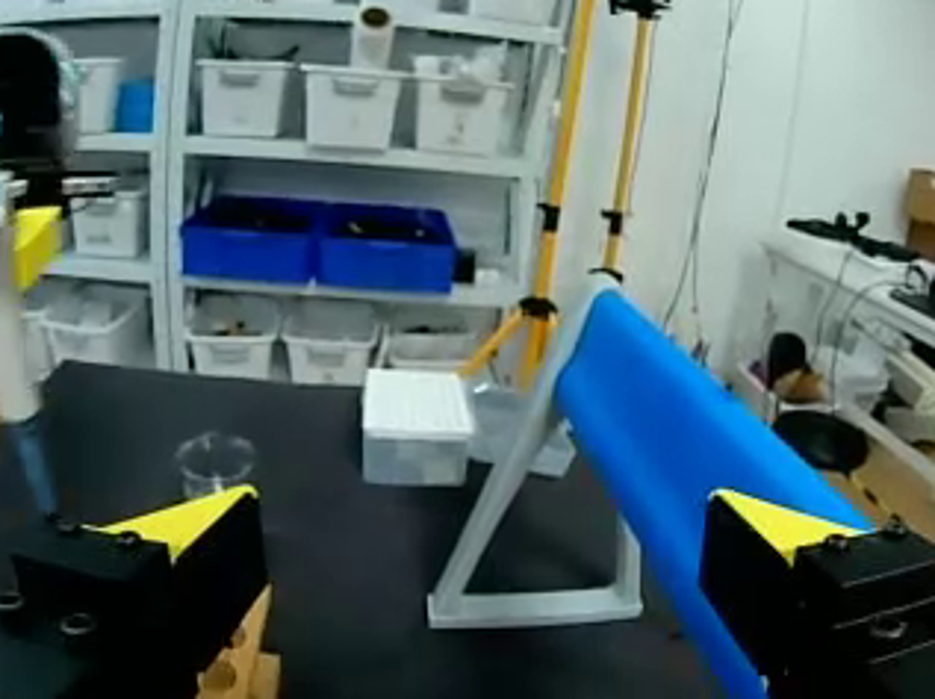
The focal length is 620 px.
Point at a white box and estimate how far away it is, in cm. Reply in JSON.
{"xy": [420, 429], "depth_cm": 56.9}
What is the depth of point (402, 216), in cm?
226.7
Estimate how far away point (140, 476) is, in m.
0.51
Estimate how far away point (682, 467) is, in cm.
21.9
